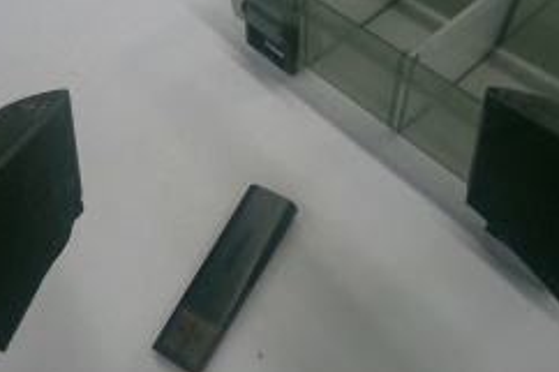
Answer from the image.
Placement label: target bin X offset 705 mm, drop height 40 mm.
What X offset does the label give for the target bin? The label gives an X offset of 705 mm.
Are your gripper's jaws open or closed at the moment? They are open, with a wide gap between them.
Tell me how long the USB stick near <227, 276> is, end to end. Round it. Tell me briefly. 6 centimetres.
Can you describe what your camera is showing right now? A small dark stick-like object that looks like a USB drive lies on a pale surface. Part of a translucent divided container with a dark latch is visible at the upper right, and two black gripper jaws come in from the left and right edges.
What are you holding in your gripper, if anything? I'm not holding anything.
